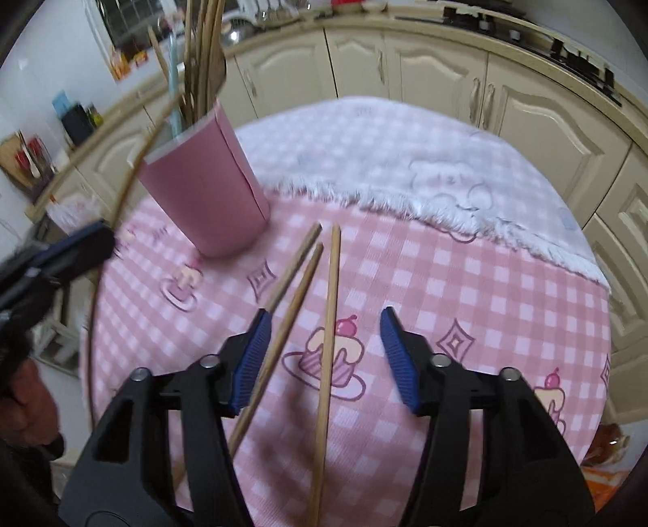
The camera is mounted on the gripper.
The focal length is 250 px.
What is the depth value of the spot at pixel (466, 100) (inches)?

The depth is 20.8 inches.

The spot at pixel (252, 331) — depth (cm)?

The spot at pixel (252, 331) sits about 9.8 centimetres away.

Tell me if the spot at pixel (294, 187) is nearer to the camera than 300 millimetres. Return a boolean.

true

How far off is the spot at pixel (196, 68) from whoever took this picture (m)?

Around 0.133 metres.

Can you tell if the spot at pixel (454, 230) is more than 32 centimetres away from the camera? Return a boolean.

false

